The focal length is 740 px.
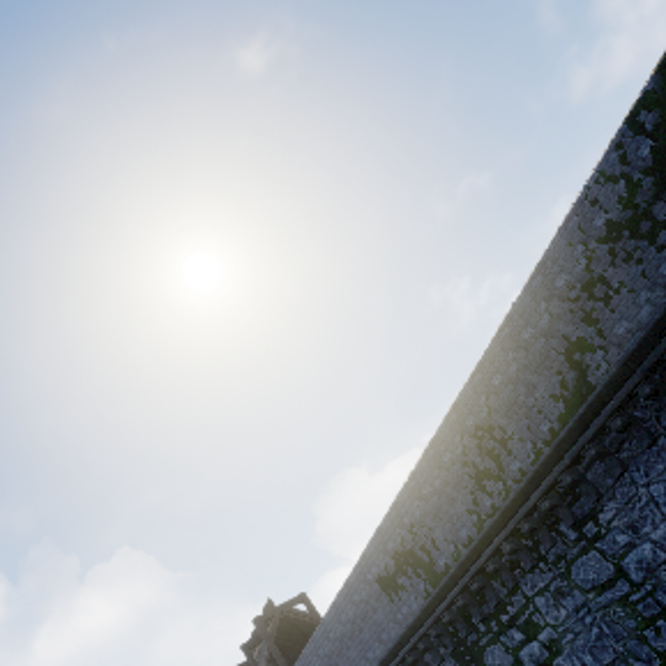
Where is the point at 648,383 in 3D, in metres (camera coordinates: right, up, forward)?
(5.86, -1.04, 15.50)

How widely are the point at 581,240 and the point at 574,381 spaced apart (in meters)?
2.96

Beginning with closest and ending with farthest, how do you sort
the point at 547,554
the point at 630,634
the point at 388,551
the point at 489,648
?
the point at 630,634 < the point at 547,554 < the point at 489,648 < the point at 388,551

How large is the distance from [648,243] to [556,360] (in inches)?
125

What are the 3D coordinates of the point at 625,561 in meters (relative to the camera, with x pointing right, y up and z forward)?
(6.16, -5.04, 17.28)

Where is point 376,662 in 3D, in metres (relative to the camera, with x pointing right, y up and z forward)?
(1.29, -11.18, 25.06)

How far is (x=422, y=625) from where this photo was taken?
22.9 meters

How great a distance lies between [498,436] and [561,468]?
1.61 m

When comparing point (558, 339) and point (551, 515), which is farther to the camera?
point (551, 515)

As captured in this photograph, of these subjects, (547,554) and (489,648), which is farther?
(489,648)

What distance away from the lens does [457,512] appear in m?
20.2

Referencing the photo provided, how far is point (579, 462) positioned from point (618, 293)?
427 cm

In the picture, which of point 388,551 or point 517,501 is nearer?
point 517,501

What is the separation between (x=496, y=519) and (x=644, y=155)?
9.25m

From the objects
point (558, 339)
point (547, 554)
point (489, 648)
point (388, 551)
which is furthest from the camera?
point (388, 551)

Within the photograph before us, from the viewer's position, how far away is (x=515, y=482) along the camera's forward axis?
1840cm

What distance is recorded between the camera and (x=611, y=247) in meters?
15.1

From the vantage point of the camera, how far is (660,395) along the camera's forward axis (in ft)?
51.0

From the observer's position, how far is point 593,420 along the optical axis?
1653 centimetres

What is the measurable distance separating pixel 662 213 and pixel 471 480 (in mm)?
8161

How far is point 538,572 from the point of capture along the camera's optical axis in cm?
1929

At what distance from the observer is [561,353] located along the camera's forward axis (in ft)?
54.2

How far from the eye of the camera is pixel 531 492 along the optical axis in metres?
18.2
